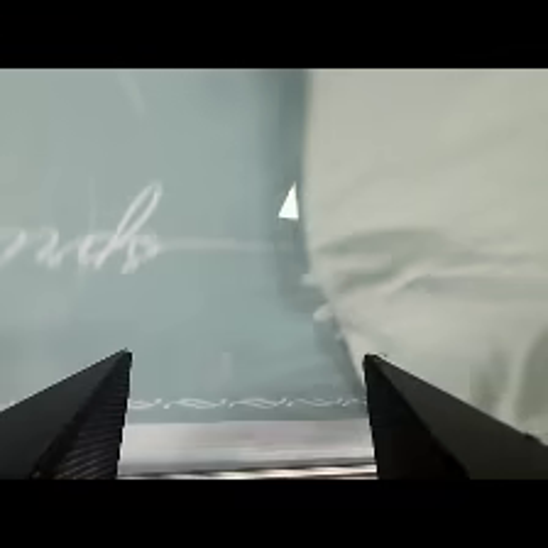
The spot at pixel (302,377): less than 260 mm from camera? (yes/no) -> No
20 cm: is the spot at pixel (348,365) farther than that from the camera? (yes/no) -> Yes
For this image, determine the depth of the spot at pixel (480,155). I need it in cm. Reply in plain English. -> In camera coordinates, the spot at pixel (480,155) has a depth of 23.8 cm.
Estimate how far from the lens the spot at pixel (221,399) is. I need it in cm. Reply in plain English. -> The spot at pixel (221,399) appears at a camera distance of 33.6 cm.
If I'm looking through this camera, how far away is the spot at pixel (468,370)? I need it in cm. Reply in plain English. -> Seen from the camera, the spot at pixel (468,370) lies at a depth of 35.4 cm.
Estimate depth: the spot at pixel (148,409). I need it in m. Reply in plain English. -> Looking through the camera, the spot at pixel (148,409) is about 0.329 m away.
